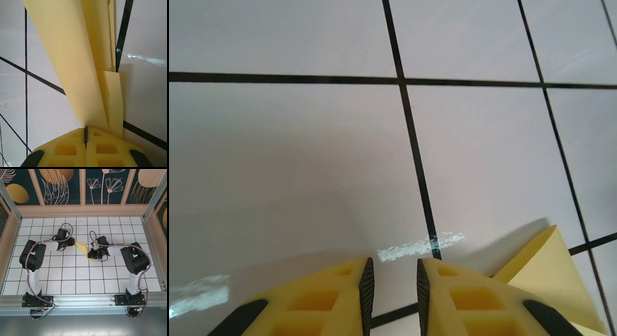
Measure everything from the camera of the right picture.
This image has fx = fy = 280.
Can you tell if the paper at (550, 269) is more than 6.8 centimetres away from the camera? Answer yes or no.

yes

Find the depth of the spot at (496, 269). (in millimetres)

131 millimetres

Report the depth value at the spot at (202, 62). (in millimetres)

101 millimetres

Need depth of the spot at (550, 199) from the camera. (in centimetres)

15.5 centimetres

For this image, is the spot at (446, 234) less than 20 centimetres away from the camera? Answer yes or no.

yes

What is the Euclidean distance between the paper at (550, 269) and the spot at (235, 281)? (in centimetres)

13.8 centimetres

